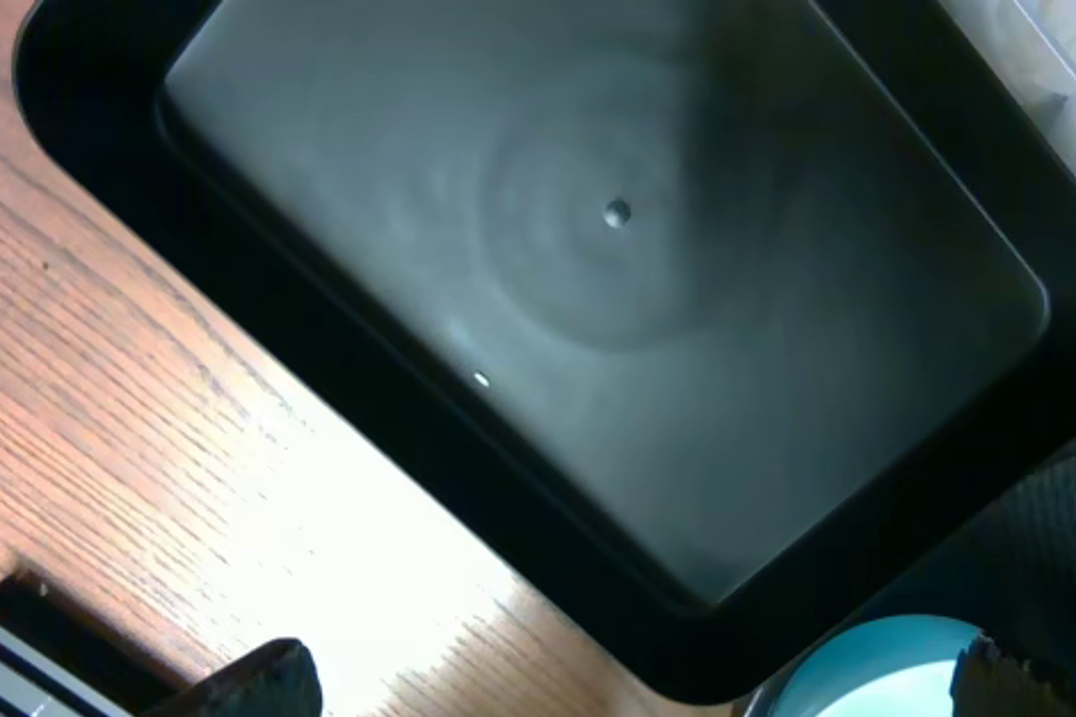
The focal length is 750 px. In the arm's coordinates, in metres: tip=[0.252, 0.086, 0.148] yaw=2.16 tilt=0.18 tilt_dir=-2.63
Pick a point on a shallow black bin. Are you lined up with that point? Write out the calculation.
Shallow black bin: at (686, 266)
Where the gripper would land: (630, 384)
Offset right in the image ≈ 0.017 m
Offset up in the image ≈ 0.039 m
Image right, in the arm's axes = (cos(yaw), sin(yaw)) = (cos(2.16), sin(2.16)) = (-0.556, 0.831)
Image up, in the arm's axes = (-sin(yaw), cos(yaw)) = (-0.831, -0.556)
Move = offset right × image right + offset up × image up = 0.017 × (-0.556, 0.831) + 0.039 × (-0.831, -0.556) = (-0.042, -0.008) m
New position = tip + move = (0.252, 0.086) + (-0.042, -0.008) = (0.210, 0.078) m
Length of the move = √((-0.042)² + (-0.008)²) = 0.043 m
Lined up (within 0.02 m)? 0.043 ≥ 0.02, so no
